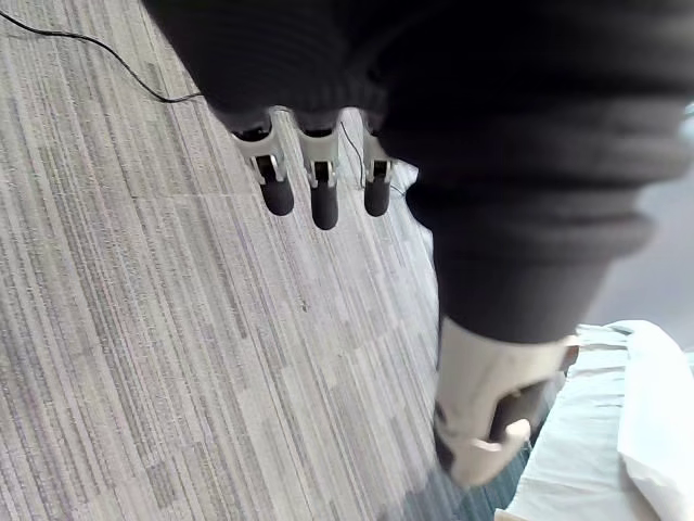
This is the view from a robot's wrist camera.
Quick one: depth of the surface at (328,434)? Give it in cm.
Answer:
80.4 cm.
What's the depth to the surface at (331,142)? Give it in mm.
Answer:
127 mm from the camera.
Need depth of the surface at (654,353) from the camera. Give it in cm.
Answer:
119.2 cm.
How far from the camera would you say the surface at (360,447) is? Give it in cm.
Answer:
Maybe 86.8 cm.
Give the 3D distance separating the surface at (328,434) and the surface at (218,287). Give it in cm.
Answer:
approx 44.1 cm
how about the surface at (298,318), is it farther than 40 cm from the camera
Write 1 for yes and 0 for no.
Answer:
1
